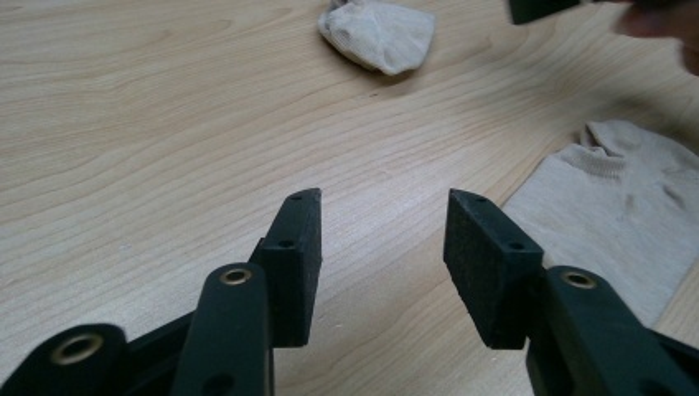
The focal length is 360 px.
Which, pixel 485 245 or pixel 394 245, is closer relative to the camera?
pixel 485 245

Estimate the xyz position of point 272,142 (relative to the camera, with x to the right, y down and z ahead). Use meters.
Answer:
(-0.040, -0.029, 0.191)

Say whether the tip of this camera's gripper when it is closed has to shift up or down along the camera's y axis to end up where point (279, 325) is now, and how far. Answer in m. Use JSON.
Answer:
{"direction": "down", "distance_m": 0.021}

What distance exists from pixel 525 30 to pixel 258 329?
35.0cm

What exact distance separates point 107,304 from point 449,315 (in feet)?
0.434

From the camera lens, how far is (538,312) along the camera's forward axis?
2.81 inches

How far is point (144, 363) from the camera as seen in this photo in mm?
61

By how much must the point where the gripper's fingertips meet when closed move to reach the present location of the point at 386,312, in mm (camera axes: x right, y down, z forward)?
(5, 40, 32)

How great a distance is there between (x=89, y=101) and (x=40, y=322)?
11.9 cm

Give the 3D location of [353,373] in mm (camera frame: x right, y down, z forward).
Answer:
(2, 64, 129)

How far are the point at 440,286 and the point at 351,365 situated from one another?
0.051m

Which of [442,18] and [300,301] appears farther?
[442,18]

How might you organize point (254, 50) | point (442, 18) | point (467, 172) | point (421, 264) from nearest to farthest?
1. point (421, 264)
2. point (467, 172)
3. point (254, 50)
4. point (442, 18)

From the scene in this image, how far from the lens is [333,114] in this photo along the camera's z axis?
21.1 cm

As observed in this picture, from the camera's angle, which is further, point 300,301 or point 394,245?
point 394,245

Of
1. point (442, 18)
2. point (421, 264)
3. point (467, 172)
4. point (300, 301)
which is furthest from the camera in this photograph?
point (442, 18)

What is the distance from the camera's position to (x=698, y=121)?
10.25 inches

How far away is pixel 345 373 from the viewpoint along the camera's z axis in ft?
0.423

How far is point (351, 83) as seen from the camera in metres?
0.232

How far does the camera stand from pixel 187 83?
8.26 inches

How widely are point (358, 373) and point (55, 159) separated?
16.7cm

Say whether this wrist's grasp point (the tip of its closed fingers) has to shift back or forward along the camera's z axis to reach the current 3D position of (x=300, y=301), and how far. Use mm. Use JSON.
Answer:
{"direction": "back", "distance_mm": 36}

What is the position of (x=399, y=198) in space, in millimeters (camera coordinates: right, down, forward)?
(26, 1, 180)

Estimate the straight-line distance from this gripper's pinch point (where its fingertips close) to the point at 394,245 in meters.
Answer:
0.055

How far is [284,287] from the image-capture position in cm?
7.5

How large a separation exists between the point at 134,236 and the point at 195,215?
0.025 metres

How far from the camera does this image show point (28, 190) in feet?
0.506
